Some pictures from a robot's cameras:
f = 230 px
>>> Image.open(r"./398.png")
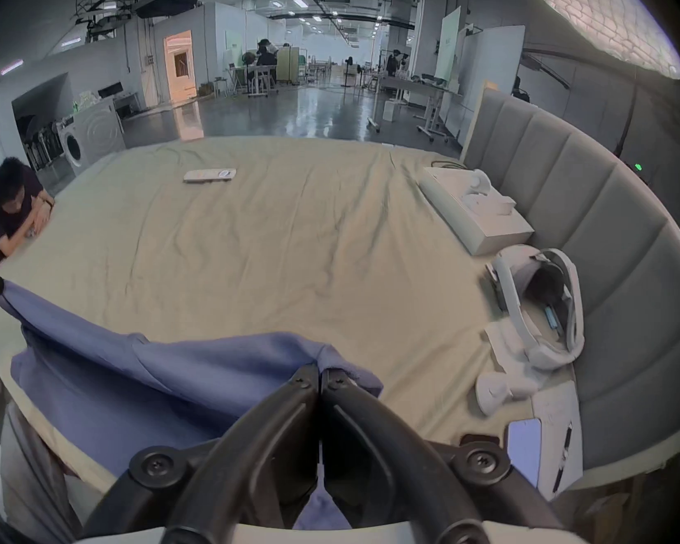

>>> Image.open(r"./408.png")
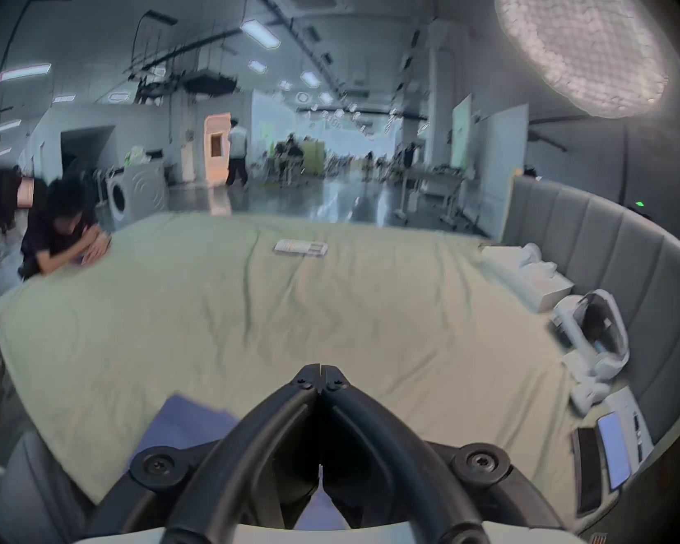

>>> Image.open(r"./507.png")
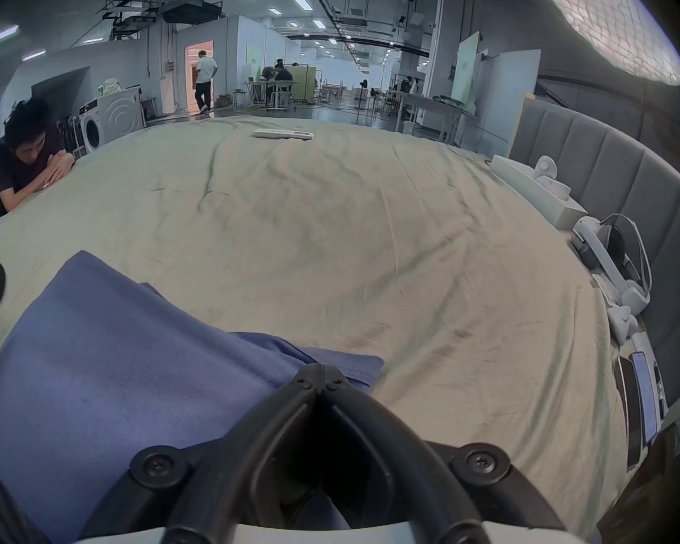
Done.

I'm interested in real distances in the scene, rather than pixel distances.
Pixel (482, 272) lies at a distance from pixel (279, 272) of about 207 millimeters.
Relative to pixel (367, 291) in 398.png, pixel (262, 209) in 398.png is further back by 111 millimeters.
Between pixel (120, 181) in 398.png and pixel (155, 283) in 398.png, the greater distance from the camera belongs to pixel (120, 181) in 398.png.
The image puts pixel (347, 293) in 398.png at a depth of 372 millimeters.
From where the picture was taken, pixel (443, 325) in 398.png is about 351 millimeters away.
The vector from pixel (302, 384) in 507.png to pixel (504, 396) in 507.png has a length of 148 millimeters.
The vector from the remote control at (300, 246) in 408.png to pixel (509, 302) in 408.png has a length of 630 millimeters.
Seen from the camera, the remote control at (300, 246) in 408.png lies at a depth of 724 millimeters.
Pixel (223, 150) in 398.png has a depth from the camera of 715 millimeters.
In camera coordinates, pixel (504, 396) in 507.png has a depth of 127 millimeters.
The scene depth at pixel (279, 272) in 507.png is 183 millimeters.
